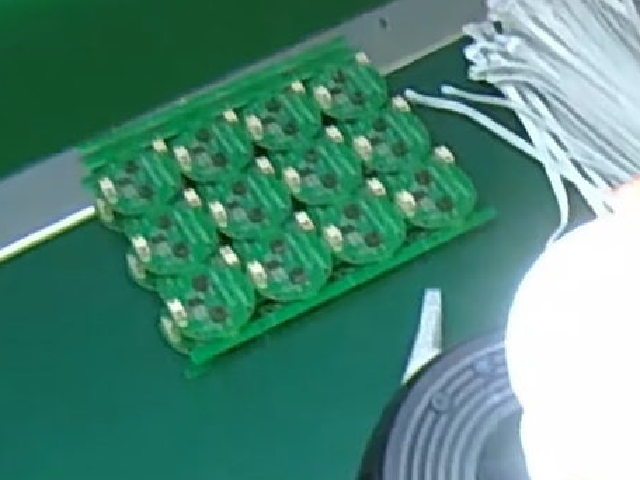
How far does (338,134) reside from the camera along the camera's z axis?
450 millimetres

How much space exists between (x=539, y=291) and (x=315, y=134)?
0.23 meters

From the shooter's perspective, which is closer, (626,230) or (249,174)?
(626,230)

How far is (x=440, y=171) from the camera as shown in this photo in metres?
0.43

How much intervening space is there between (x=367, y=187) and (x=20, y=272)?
0.503 feet

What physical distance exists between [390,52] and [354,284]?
139mm

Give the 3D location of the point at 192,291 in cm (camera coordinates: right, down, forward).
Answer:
(-5.1, 2.1, 40.0)

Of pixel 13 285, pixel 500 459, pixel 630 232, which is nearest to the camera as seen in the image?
pixel 630 232

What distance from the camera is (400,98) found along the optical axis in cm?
46.3

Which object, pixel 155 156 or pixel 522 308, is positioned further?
pixel 155 156

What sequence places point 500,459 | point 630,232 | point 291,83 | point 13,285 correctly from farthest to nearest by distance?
point 291,83, point 13,285, point 500,459, point 630,232

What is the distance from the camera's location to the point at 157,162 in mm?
440

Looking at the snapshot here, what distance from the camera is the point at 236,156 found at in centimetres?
44.0

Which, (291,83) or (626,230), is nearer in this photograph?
(626,230)

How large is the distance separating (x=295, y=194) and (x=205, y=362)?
3.33 inches

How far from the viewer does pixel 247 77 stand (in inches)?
19.08

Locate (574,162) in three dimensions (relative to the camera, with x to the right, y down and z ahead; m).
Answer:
(0.114, -0.035, 0.447)

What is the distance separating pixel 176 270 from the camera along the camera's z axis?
1.338 feet

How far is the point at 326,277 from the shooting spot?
1.331 feet

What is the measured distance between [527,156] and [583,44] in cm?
5.8

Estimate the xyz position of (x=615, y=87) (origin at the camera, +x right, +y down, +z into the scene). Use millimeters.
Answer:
(132, -68, 445)

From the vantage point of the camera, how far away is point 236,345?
390 mm

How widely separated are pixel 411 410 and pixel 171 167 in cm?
19.9
